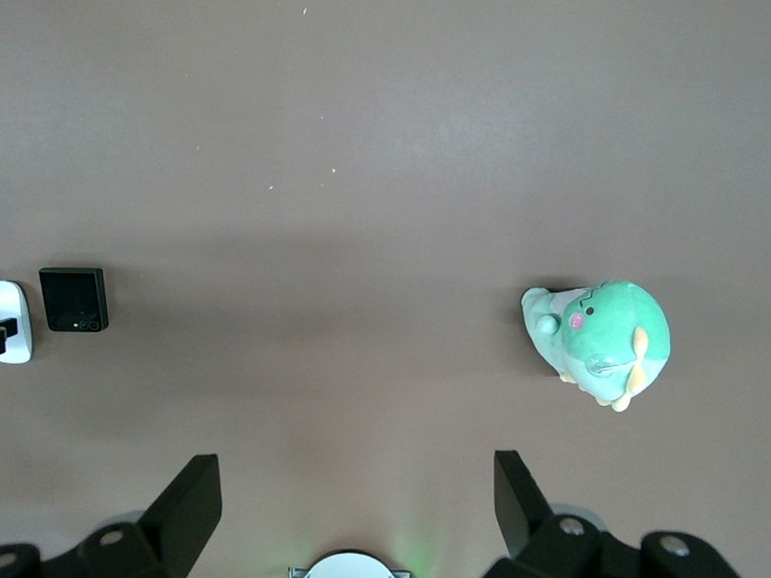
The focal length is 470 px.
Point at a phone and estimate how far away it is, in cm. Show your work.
Position in the image: (74, 299)
Endpoints: (73, 267), (73, 331)
Size in the image = 331 - 267 = 64 px
Real size ~ 8.4 cm
Distance from the camera = focal length * real size / size in the image = 470 * 8.4 / 64 = 61.7 cm
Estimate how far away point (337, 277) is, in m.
0.604
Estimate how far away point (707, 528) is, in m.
0.704
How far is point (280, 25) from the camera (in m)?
0.533
